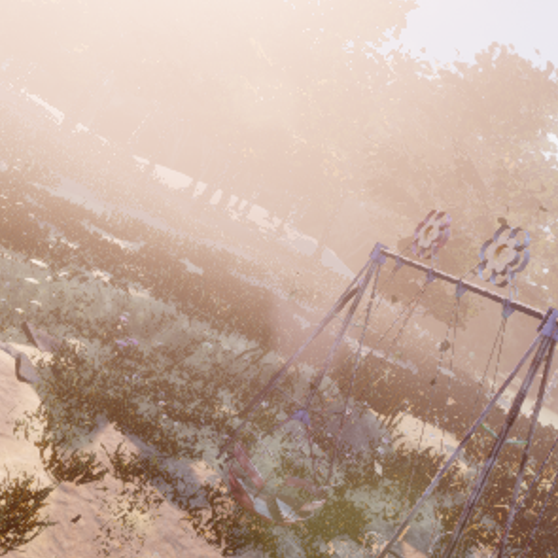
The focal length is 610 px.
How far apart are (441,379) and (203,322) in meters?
21.2

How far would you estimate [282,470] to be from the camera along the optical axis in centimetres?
1599

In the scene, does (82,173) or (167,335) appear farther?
(82,173)

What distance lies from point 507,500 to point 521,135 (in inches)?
1506

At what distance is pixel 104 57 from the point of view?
58583mm

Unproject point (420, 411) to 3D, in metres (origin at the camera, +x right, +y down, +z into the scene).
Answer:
(5.65, 5.05, 24.84)

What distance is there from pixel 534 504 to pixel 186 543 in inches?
532

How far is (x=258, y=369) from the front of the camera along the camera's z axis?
2266 centimetres

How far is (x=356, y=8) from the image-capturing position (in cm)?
6576

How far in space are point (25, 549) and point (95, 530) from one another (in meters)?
1.46

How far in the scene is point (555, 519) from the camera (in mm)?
20025

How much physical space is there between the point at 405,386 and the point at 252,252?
41.2m

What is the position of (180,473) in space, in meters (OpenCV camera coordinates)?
(-2.04, 3.95, 13.33)

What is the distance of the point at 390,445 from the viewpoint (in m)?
20.0

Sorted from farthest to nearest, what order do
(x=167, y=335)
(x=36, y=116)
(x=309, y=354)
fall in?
1. (x=36, y=116)
2. (x=309, y=354)
3. (x=167, y=335)

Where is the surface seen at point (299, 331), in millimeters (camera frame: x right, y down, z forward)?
(1005, 2278, 29109)

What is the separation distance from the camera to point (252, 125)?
225ft

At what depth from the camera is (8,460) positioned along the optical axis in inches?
424

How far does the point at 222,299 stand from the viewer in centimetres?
3010

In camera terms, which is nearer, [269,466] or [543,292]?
[269,466]

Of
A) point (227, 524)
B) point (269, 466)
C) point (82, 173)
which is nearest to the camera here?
point (227, 524)

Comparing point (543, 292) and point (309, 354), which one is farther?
point (543, 292)

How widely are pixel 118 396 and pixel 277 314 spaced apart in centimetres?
1795
